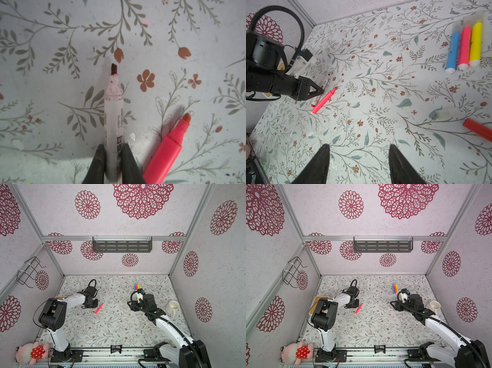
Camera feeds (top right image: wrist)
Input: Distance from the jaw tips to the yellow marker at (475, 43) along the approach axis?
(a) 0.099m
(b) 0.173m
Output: (b)
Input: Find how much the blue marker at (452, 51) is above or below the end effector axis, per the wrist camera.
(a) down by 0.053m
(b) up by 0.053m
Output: (b)
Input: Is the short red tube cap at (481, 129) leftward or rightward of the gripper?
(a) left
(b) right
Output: (b)
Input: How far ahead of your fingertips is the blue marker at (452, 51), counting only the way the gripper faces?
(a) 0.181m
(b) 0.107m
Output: (a)
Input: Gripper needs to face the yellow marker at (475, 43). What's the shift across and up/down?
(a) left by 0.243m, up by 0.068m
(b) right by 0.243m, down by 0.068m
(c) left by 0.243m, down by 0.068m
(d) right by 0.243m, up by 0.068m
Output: (d)
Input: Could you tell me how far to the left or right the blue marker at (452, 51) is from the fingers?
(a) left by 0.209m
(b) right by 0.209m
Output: (b)
